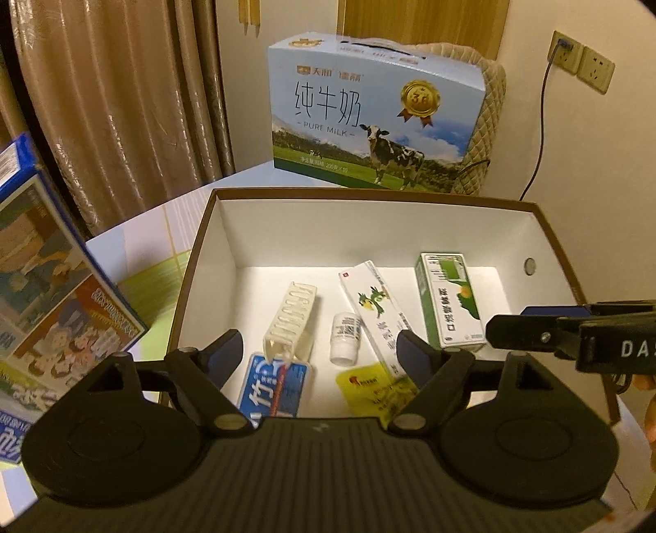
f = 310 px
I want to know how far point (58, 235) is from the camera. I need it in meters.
About 0.157 meters.
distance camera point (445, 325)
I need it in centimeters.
About 28.4 centimeters.
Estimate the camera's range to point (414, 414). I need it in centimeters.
About 6.3 centimeters.
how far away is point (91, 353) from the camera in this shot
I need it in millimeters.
About 231 millimeters.
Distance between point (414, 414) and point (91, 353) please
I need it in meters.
About 0.306 meters.
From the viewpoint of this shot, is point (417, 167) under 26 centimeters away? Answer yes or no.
No.
